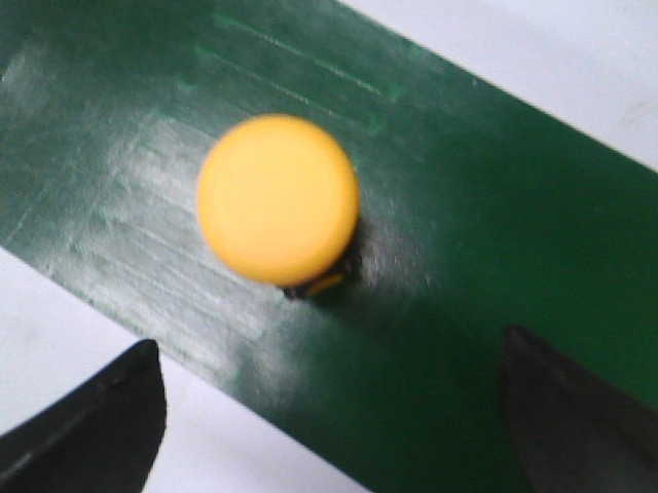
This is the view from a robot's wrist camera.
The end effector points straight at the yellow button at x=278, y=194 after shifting 0.6 in to the left and 1.5 in up.
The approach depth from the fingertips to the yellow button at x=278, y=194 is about 0.6 in.
